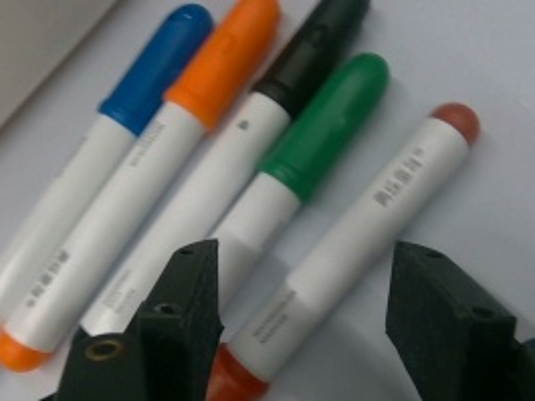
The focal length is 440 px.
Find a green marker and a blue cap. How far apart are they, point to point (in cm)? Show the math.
Green marker: pixel (295, 166), depth ~ 12.0 cm
Blue cap: pixel (130, 105), depth ~ 13.2 cm
Difference across the image ~ 5.3 cm
Depth difference = 13.2 - 12.0 = 1.2 cm
Total distance = sqrt(difference across the image**2 + depth difference**2) = sqrt(5.3**2 + 1.2**2) = 5.4 cm
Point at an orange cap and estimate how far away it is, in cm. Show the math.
Position in the image: (229, 57)
Edge pixels: (207, 40), (252, 72)
Span in pixels = sqrt((252 - 207)**2 + (72 - 40)**2) = 55 px
True span ~ 1.6 cm
Distance = focal length * true span / span in pixels = 440 * 1.6 / 55 = 12.8 cm
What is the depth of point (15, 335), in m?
0.12
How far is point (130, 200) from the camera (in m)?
0.13
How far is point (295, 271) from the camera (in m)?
0.12
